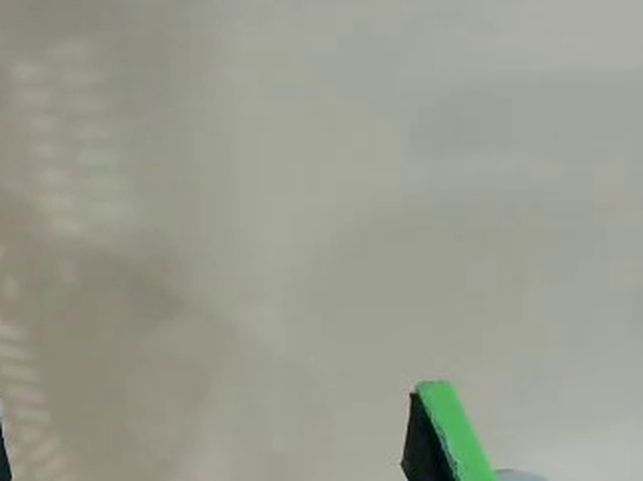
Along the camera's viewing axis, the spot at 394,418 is 35 cm out.
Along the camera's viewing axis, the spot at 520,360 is 35 cm out.
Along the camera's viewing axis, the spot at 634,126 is 32 cm out.
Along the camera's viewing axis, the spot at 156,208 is 30 cm out.
